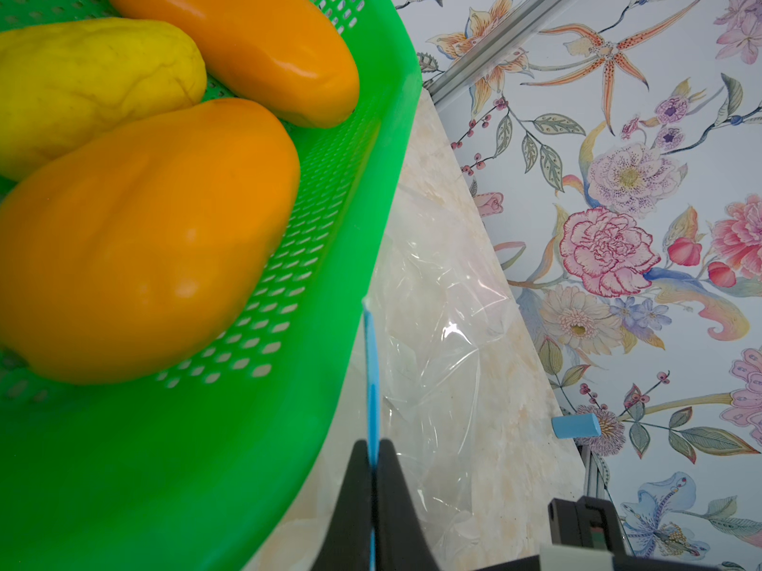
Relative to my fingers, the smaller yellow mango seen at <28, 92> is on my left.
The gripper's remaining advance to be level with the smaller yellow mango seen at <28, 92> is 4.9 centimetres.
Measured in the wrist cam image, the smaller yellow mango seen at <28, 92>'s vertical distance from the end effector's aim line is 9.2 centimetres up.
